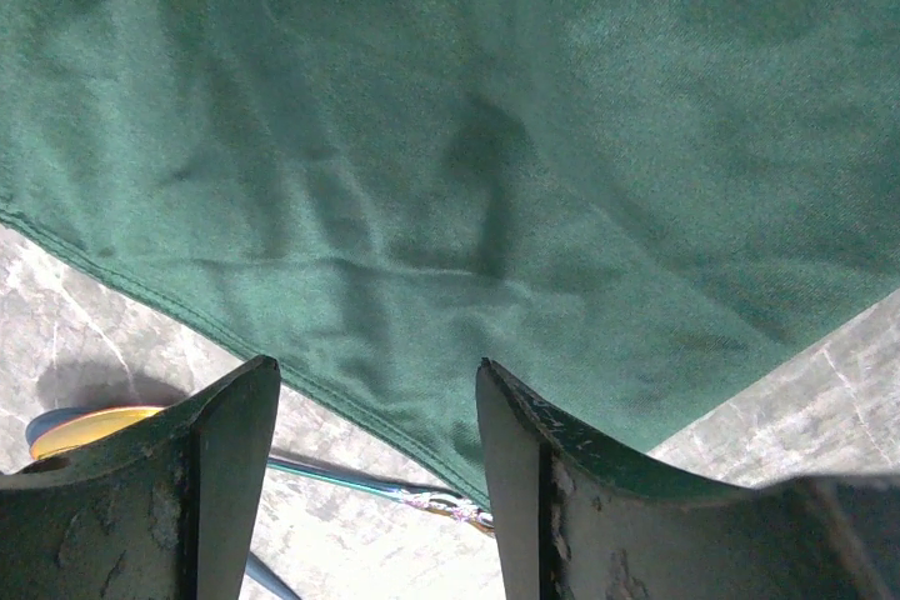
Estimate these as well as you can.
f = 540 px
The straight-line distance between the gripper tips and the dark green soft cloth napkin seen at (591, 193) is 7.7 centimeters.
